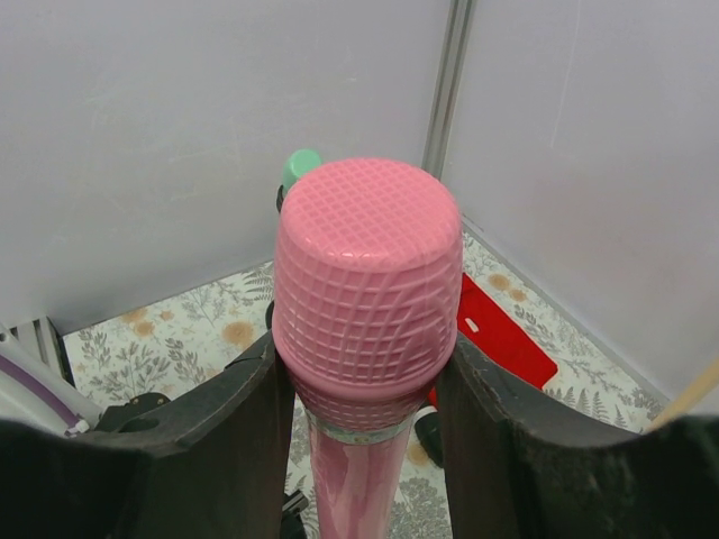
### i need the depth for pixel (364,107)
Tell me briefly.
Maybe 813 mm.

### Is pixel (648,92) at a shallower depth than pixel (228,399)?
no

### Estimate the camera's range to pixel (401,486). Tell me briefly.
589 mm from the camera.

